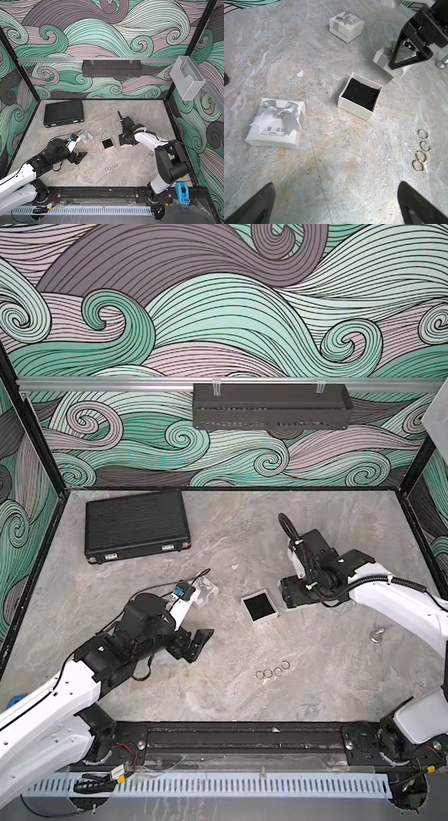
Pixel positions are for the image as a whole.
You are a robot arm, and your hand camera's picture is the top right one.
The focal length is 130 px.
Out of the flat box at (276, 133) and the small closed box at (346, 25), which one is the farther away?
Looks like the small closed box.
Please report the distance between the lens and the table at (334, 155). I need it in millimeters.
It's roughly 223 mm from the lens.
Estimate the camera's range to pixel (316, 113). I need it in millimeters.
259 mm.
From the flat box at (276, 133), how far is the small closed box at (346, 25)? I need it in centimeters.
I'd say 32.4 cm.
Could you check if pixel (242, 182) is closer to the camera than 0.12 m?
No.
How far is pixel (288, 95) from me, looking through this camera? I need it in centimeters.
The depth is 27.2 cm.
